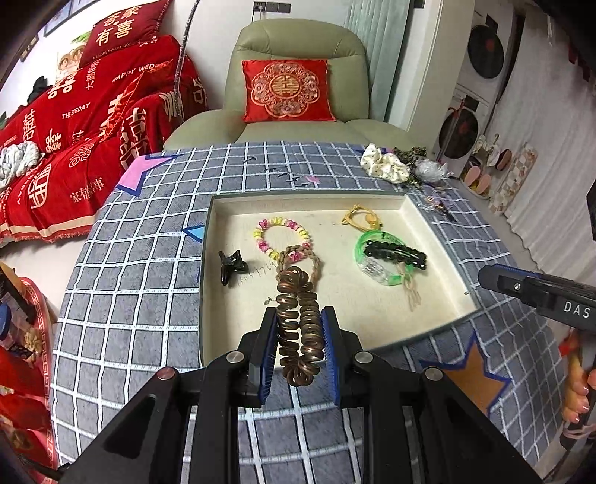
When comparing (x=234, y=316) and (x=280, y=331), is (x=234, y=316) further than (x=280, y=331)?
Yes

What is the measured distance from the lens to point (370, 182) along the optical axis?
390 mm

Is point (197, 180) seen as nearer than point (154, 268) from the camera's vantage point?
No

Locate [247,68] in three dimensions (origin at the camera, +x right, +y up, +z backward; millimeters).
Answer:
(-252, 881, -801)

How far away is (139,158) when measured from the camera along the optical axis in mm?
400

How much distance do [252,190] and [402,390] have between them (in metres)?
0.328

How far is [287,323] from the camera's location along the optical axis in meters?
0.115

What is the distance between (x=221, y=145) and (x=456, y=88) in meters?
1.685

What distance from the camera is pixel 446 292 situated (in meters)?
0.250

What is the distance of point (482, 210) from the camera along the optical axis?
155.2 centimetres

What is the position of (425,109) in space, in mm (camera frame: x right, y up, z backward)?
(687, 805, -944)

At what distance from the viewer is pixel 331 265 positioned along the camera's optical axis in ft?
0.844

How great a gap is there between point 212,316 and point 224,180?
0.242 m

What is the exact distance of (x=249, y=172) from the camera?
0.369 meters

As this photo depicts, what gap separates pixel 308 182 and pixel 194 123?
1.928 ft

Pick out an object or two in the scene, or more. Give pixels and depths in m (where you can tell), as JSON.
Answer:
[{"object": "black barrette", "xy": [395, 253], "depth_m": 0.260}, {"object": "bronze spiral hair tie", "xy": [298, 320]}, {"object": "grey checked cloth", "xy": [130, 298], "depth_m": 0.200}, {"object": "green armchair", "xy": [298, 41]}, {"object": "pink star", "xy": [134, 177], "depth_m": 0.347}, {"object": "cream-lined tray", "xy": [209, 231], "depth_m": 0.236}]

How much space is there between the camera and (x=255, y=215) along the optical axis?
0.296 meters

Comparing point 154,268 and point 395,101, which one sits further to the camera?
point 395,101
